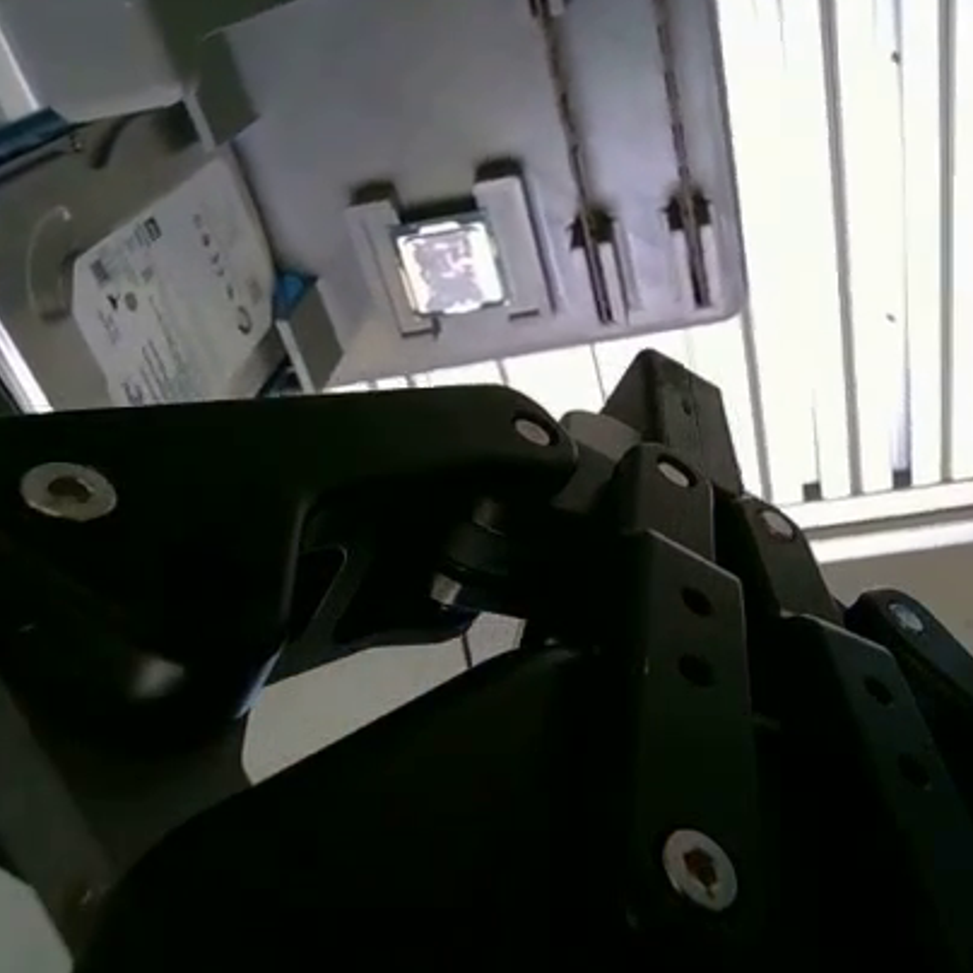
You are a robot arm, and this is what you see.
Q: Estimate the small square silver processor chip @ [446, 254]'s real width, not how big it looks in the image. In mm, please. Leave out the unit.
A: 35
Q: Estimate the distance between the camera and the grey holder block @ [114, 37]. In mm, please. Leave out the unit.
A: 191
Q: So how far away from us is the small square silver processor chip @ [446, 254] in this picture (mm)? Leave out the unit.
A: 347
